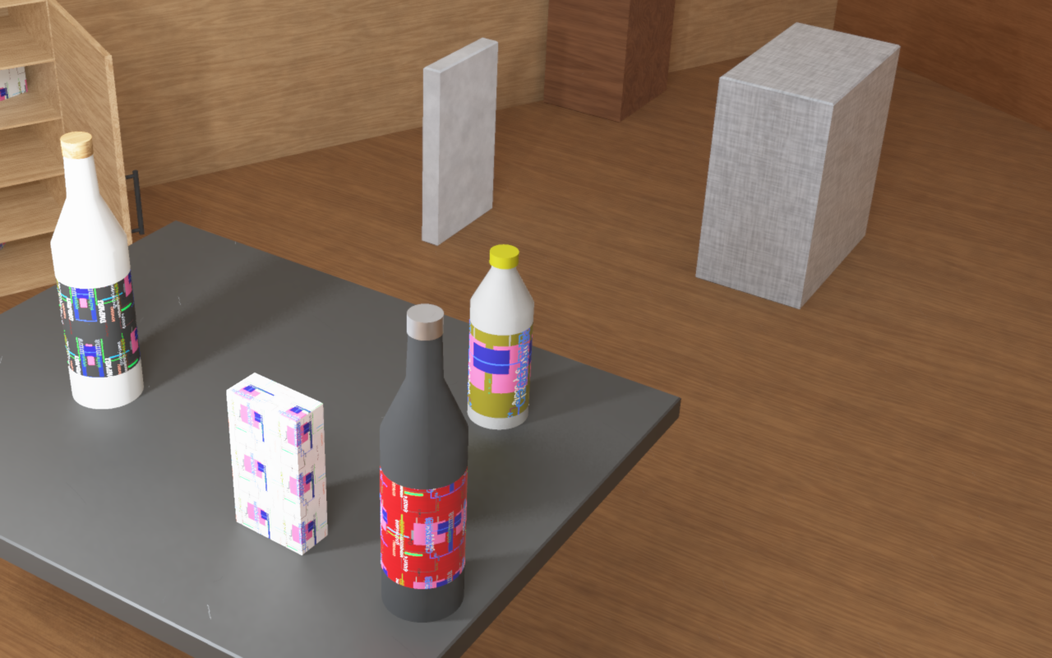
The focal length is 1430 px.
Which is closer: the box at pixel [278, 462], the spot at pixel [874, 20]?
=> The box at pixel [278, 462].
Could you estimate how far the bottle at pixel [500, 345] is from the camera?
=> 1.50 meters.
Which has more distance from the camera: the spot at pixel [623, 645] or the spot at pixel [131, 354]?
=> The spot at pixel [623, 645].
